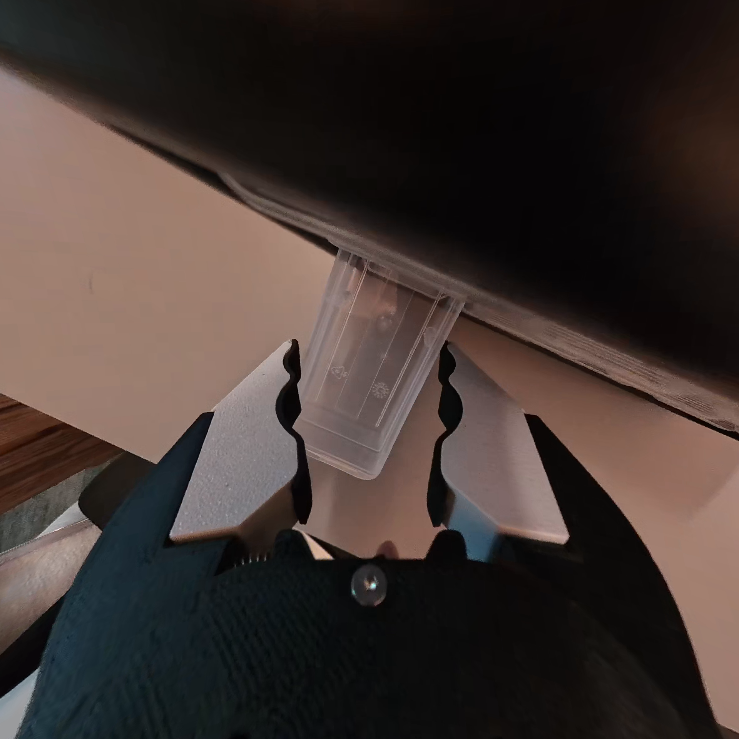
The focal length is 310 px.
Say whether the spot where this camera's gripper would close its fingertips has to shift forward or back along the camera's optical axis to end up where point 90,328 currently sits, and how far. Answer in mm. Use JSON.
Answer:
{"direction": "forward", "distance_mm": 104}

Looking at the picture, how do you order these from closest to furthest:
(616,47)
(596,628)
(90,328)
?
(616,47), (596,628), (90,328)

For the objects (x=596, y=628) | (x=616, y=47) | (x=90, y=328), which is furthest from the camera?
(x=90, y=328)

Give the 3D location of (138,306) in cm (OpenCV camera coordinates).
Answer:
(-18.5, -5.1, 24.8)

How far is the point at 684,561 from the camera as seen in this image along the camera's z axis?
248 millimetres

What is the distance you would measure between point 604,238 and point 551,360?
0.752 ft

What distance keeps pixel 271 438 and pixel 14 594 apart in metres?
0.625

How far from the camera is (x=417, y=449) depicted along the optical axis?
0.823ft

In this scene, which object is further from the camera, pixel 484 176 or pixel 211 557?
pixel 211 557

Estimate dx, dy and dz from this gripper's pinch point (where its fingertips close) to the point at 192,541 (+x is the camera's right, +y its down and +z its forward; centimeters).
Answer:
(-3.4, 4.7, -9.3)

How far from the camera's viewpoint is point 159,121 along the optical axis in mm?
26

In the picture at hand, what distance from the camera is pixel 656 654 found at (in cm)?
4.6

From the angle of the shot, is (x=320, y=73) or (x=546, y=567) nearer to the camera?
(x=320, y=73)

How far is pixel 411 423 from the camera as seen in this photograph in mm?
246

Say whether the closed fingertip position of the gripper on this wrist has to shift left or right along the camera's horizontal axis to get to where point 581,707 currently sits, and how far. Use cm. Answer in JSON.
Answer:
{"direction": "right", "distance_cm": 2.6}

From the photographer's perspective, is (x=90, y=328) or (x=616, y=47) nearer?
(x=616, y=47)

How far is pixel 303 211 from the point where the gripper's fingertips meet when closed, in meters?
0.097

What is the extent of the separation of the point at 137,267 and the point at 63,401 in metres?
0.146

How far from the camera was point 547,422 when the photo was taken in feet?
0.770

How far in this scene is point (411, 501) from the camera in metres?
0.262

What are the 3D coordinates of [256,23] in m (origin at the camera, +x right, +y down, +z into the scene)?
(-0.008, -0.025, 0.022)

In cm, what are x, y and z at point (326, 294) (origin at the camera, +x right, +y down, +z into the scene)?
(-2.9, -5.0, 20.7)

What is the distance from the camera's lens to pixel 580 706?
3.9cm

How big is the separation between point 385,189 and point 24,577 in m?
0.678

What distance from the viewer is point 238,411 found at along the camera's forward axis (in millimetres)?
90
